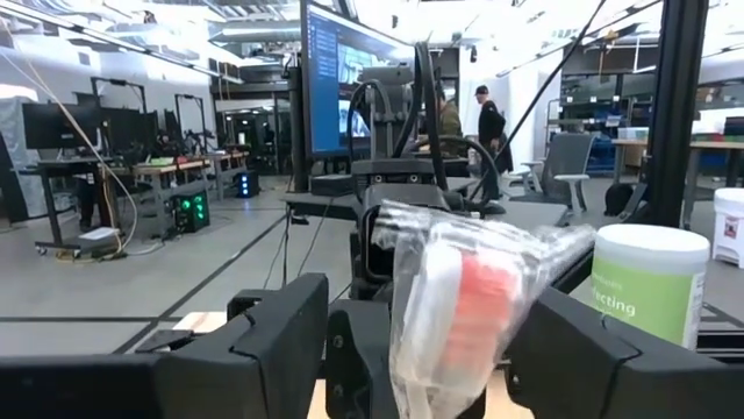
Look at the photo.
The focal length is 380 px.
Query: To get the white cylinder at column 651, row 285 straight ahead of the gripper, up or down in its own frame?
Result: down
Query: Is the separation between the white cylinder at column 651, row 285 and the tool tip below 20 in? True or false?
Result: true
